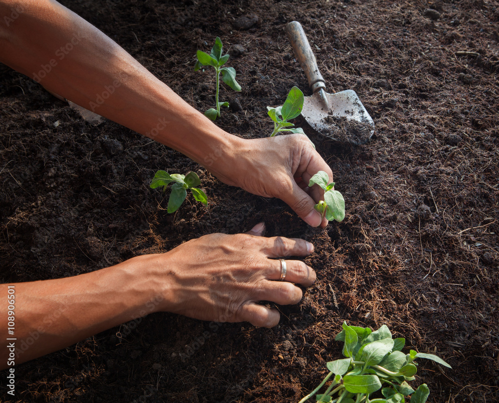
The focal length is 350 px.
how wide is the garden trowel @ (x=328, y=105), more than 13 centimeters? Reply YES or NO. NO
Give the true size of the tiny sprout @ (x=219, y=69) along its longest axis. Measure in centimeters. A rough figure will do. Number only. 9
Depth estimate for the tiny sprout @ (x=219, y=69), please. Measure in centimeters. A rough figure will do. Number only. 41
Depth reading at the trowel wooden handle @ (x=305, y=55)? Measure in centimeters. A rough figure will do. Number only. 45
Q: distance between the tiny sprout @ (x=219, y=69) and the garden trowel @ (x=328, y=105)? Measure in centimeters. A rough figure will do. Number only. 14
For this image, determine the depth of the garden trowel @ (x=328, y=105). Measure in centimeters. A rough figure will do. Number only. 44
